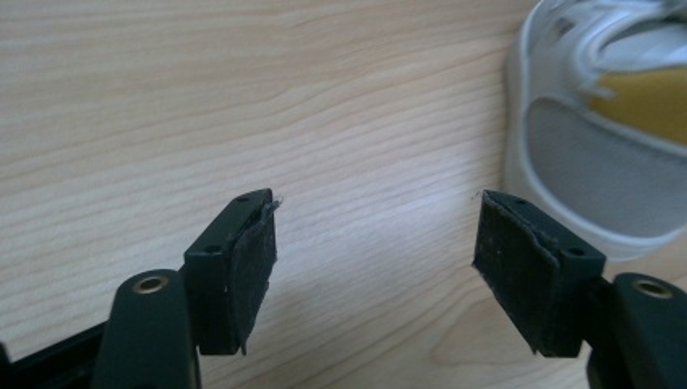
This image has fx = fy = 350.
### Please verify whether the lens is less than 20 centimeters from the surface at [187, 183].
Yes.

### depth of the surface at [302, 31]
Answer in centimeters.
19.6 centimeters.

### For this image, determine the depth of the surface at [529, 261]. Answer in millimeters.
Its depth is about 78 millimeters.

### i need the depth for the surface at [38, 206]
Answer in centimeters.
Its depth is about 13.1 centimeters.

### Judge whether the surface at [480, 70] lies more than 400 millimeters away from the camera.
No.

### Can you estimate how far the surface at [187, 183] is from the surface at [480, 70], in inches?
About 6.3 inches apart.

